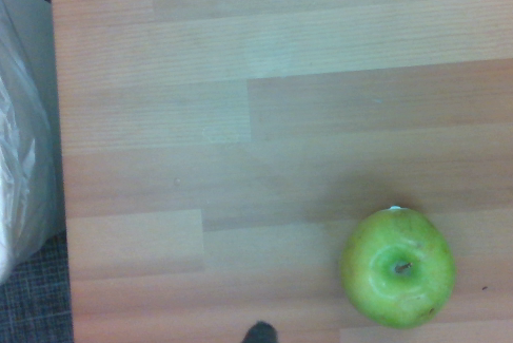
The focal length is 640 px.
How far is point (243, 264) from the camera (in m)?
0.43
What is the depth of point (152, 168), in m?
0.44
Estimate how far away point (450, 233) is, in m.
0.43
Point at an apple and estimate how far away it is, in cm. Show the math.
Location: (398, 267)
Edges: (356, 228), (438, 311)
Span in pixels = √((438 − 356)² + (311 − 228)²) = 117 px
Physical span ≈ 6.5 cm
Depth = focal length × physical span ÷ span in pixels = 640 × 6.5 ÷ 117 = 35.6 cm
